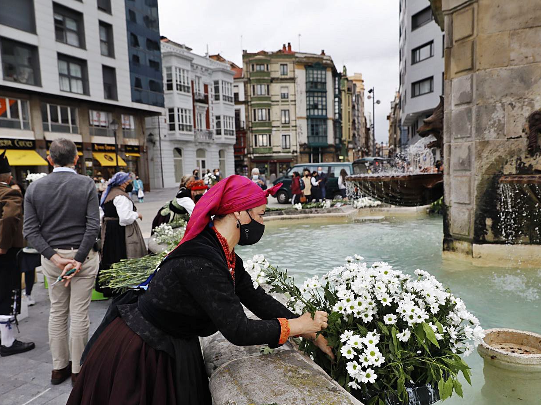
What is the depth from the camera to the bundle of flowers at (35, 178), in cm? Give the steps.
Opposite edges: (27, 183), (46, 173)
Physical size across the view: about 34.5 cm
Size in pixels = sqrt((46 - 27)^2 + (183 - 173)^2) = 21 px
Focal length: about 440 px
Distance = focal length * physical size / size in pixels = 440 * 34.5 / 21 = 722.9 cm
